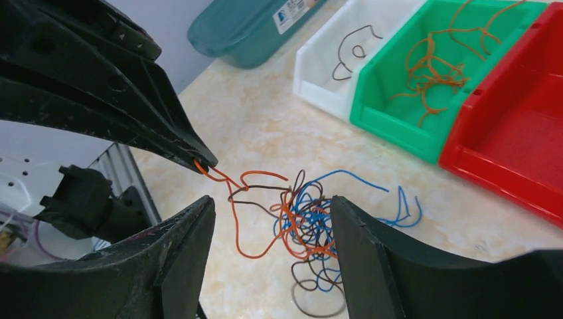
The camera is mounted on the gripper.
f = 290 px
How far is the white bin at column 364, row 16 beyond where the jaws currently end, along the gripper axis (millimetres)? 373 millimetres
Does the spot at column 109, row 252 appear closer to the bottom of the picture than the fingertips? yes
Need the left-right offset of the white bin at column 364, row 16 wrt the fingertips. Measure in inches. 5.2 inches right
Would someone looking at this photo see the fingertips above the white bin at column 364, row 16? no
